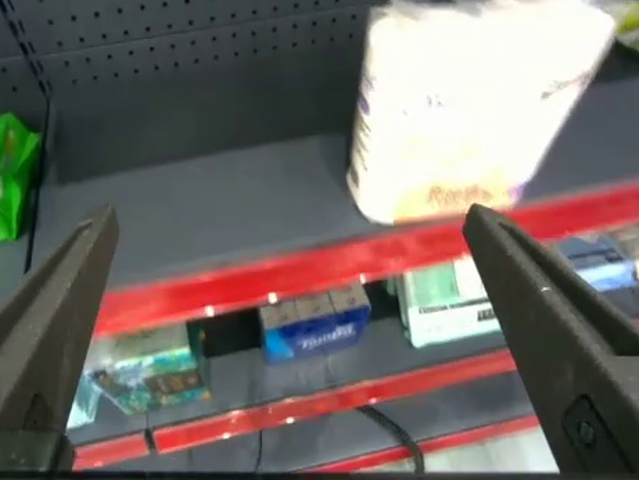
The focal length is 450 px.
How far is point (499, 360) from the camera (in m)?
0.747
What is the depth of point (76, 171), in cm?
46.7
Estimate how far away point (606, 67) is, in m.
0.511
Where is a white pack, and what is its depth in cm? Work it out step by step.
Location: (469, 106)
Edge pixels: (356, 102), (575, 102)
Size in pixels = 575 − 356 = 219 px
True size ≈ 15.7 cm
Distance = focal length × true size ÷ size in pixels = 450 × 15.7 ÷ 219 = 32.3 cm
